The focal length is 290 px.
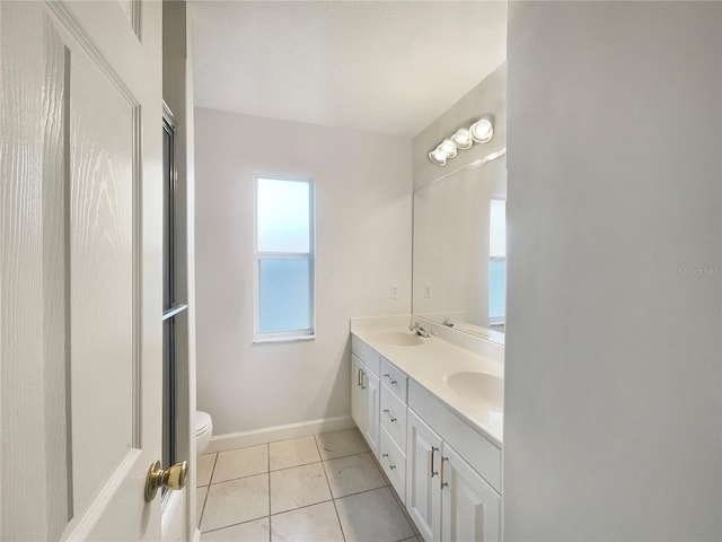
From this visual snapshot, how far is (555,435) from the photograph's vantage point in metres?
0.62

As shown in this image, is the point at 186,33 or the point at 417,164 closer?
the point at 186,33

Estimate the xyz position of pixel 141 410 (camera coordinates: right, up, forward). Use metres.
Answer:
(-0.43, -0.27, 0.57)

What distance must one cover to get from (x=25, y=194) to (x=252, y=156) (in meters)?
2.12

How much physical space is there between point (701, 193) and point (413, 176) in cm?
231

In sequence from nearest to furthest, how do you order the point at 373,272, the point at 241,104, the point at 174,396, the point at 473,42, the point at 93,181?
the point at 93,181, the point at 174,396, the point at 473,42, the point at 241,104, the point at 373,272

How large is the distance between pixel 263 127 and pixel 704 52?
2.33 m

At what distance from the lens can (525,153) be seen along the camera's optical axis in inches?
27.9

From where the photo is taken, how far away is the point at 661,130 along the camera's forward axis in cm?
46

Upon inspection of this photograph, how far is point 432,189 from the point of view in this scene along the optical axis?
2.36 meters

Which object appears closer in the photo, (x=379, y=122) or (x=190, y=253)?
(x=190, y=253)

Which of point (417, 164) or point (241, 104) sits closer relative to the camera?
point (241, 104)

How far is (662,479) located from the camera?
0.45 m

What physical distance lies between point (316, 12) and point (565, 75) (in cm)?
123

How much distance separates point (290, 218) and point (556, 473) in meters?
2.22

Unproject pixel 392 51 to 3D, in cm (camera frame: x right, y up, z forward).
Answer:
(17, 117, 155)

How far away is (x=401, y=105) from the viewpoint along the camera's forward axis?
6.80ft

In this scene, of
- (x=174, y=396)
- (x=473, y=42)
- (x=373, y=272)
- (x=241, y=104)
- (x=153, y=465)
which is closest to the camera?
(x=153, y=465)

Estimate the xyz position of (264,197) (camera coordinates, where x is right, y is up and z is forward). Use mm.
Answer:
(-770, 590, 2312)

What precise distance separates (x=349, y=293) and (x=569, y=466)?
6.38ft

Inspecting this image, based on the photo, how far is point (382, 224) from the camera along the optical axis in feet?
8.31

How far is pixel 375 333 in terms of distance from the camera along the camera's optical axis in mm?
2408

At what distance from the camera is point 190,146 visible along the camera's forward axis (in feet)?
4.30
